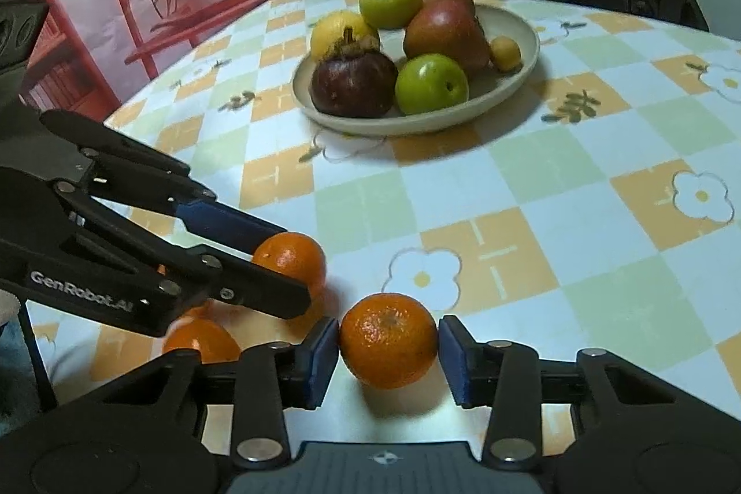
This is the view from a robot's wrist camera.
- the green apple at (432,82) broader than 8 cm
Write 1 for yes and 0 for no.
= 0
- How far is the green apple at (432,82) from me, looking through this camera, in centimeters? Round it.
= 25
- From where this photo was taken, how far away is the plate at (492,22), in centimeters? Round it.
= 33
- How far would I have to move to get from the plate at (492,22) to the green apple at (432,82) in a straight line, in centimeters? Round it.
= 14
